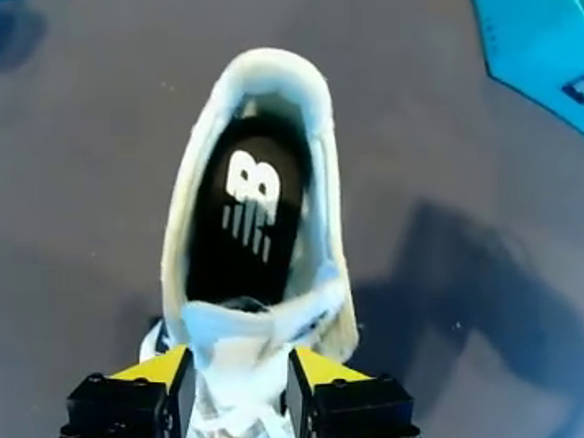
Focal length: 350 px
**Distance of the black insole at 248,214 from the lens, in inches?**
Close to 7.5 in.

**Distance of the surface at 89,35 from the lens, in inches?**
Close to 8.5 in.

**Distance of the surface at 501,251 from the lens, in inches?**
Close to 11.0 in.

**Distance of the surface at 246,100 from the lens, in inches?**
Close to 5.7 in.

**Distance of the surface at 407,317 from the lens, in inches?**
Close to 10.0 in.

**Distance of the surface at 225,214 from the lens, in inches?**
Close to 7.5 in.

